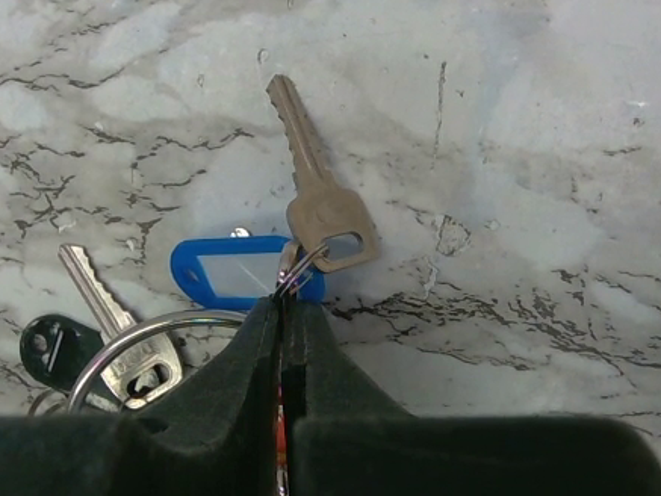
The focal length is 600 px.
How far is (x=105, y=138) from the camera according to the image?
6.60 inches

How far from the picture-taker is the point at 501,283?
15.3 cm

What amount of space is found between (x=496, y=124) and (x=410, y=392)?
74 mm

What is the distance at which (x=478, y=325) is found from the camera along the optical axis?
0.156m

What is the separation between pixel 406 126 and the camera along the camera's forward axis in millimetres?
151

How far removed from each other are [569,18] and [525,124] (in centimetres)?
2.6

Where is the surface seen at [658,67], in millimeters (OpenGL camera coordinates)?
(76, 42, -137)

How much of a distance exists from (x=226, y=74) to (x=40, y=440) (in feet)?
0.452

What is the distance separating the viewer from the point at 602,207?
145 mm

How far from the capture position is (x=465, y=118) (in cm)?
14.8

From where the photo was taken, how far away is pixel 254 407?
8.4cm

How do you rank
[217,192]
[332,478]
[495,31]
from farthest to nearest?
[217,192], [495,31], [332,478]

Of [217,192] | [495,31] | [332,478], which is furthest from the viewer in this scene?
[217,192]

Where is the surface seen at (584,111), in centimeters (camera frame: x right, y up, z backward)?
(6.0, 3.3, -14.2)

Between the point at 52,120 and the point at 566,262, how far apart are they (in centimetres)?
14.7

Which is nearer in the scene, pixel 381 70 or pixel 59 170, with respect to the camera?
pixel 381 70

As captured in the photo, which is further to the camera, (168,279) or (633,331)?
(168,279)

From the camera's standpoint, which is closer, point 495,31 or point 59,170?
point 495,31

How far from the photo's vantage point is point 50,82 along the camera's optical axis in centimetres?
16.8

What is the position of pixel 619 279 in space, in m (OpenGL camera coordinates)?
(0.071, -0.008, -0.147)

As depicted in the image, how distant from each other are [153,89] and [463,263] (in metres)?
0.096

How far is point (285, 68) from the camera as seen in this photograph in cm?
15.4

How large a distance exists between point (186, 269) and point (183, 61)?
0.057 m
